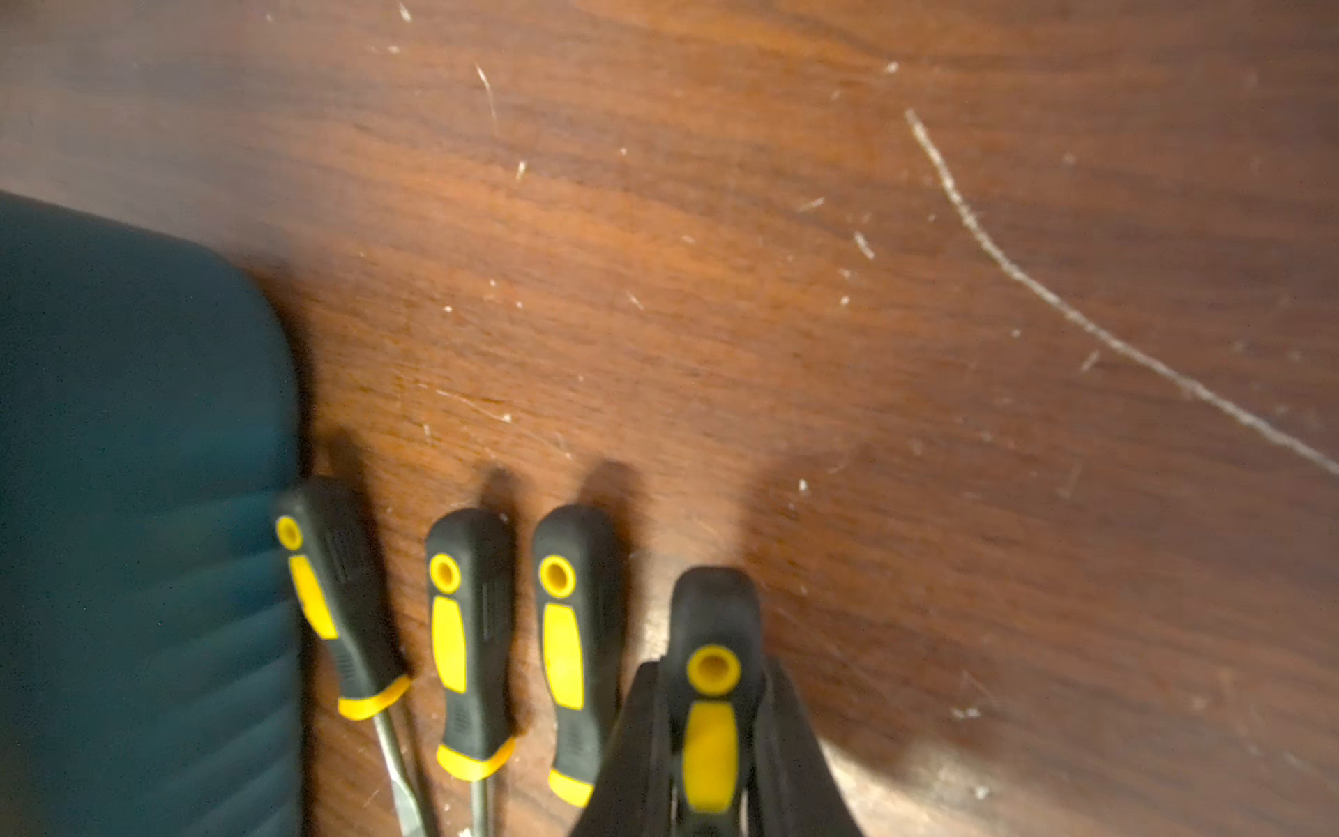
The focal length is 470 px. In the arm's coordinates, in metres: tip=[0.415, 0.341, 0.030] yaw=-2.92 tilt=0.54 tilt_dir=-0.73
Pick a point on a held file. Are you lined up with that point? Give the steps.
Held file: at (713, 622)
Spot straight below the gripper: (710, 693)
Error right in the picture ≈ 0.007 m
Error up in the picture ≈ 0.024 m
Picture right, in the arm's axes = (cos(yaw), sin(yaw)) = (cos(-2.92), sin(-2.92)) = (-0.976, -0.220)
Picture up, in the arm's axes = (-sin(yaw), cos(yaw)) = (0.220, -0.976)
Move = error right × picture right + error up × picture up = 0.007 × (-0.976, -0.220) + 0.024 × (0.220, -0.976) = (-0.002, -0.025) m
New position = tip + move = (0.415, 0.341) + (-0.002, -0.025) = (0.413, 0.316) m
Length of the move = √((-0.002)² + (-0.025)²) = 0.025 m
Lined up (within 0.02 m)? 0.025 ≥ 0.02, so no
